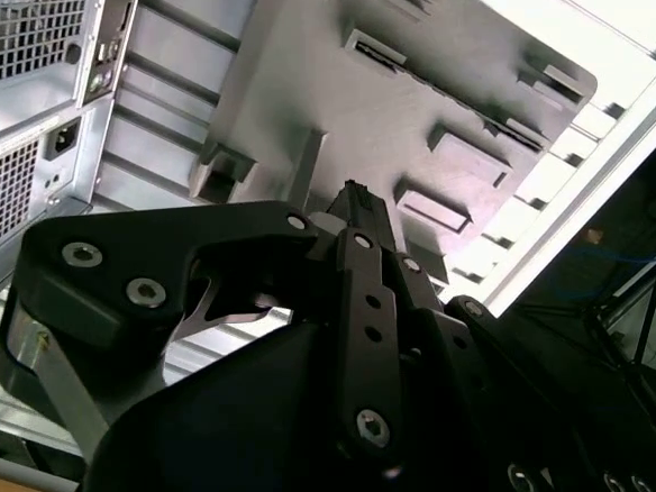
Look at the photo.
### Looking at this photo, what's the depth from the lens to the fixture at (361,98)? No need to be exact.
296 millimeters

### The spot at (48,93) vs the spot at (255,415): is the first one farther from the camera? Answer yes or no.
yes

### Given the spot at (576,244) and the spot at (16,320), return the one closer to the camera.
the spot at (16,320)

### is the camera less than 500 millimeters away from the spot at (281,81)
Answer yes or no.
yes

